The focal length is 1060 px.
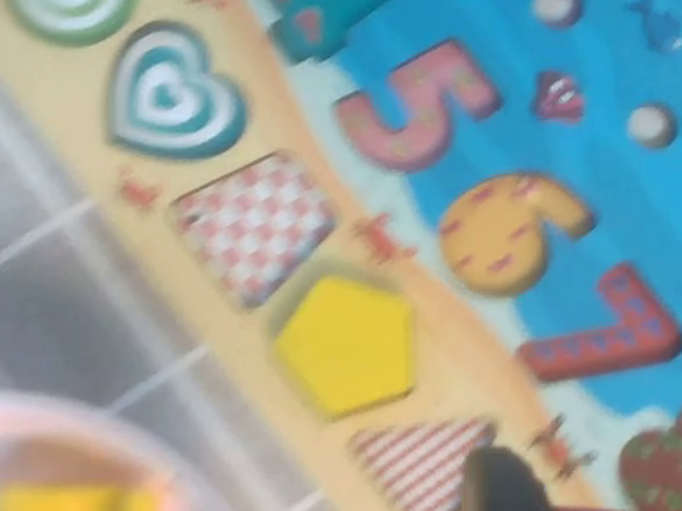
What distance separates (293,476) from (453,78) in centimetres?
11.1

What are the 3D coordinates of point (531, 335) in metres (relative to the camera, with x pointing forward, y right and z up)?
(0.272, 0.048, -0.020)

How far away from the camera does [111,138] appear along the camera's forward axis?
275 mm

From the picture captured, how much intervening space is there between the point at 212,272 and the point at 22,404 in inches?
2.53

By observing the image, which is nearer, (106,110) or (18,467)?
(18,467)

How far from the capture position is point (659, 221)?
0.28 m

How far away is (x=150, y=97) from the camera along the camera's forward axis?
0.908 ft

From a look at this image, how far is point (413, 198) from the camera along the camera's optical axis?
276mm

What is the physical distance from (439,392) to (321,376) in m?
0.03

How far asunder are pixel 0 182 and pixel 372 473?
4.77 inches

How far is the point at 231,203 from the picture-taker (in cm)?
27.5

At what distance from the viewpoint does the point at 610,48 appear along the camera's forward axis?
0.937 ft

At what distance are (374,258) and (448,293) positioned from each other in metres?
0.02

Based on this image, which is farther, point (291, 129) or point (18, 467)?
point (291, 129)

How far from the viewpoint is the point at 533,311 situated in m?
0.27

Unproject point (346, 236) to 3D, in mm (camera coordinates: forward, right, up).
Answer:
(272, 1, 5)

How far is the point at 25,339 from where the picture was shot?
0.27 metres

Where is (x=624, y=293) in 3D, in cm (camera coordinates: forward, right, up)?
(27.5, 7.2, -1.0)

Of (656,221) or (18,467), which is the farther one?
(656,221)

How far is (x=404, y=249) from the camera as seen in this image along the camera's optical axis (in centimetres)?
27.2

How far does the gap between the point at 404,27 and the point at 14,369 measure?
0.439 feet
